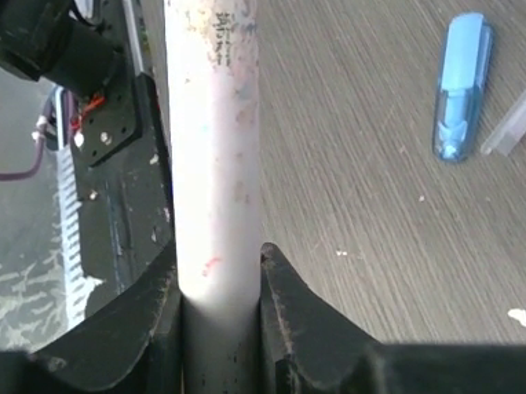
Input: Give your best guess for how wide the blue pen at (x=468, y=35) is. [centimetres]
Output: 2.4 cm
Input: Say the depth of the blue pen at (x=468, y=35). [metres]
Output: 0.339 m
